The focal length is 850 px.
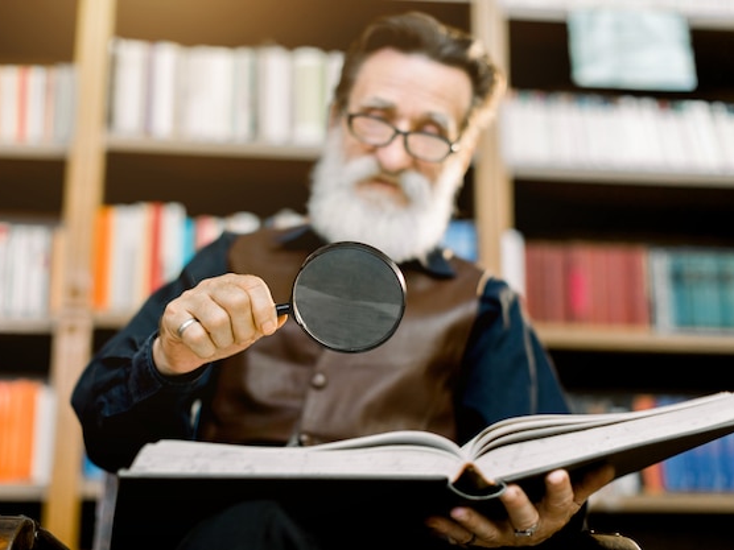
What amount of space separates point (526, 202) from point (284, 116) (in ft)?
2.20

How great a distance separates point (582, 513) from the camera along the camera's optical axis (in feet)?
2.96

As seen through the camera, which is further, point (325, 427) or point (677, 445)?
point (325, 427)

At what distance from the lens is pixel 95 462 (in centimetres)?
109

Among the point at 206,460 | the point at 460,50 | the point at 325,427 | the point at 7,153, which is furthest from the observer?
the point at 7,153

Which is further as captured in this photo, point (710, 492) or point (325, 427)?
point (710, 492)

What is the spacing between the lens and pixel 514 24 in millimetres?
2036

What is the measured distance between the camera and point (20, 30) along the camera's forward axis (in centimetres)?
206

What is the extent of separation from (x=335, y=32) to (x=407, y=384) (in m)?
1.15

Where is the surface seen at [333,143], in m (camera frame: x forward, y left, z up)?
(1.50, 0.06, 0.23)

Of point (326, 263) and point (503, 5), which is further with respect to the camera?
point (503, 5)

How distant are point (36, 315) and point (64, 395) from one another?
0.65 feet

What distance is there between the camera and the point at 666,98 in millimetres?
2289

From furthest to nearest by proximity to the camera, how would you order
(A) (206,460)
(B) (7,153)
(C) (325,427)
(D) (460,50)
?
(B) (7,153) > (D) (460,50) > (C) (325,427) > (A) (206,460)

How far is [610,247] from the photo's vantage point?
1954 millimetres

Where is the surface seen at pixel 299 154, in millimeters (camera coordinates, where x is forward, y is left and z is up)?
(1862, 150, 265)

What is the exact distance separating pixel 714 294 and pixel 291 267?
1081 millimetres

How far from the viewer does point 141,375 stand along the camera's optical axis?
93 cm

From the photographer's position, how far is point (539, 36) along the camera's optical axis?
208cm

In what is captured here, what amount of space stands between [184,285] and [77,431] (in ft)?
2.04

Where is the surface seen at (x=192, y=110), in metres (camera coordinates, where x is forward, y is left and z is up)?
(1.86, 0.39, 0.36)

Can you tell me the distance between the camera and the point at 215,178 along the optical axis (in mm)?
1998

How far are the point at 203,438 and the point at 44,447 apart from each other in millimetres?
677
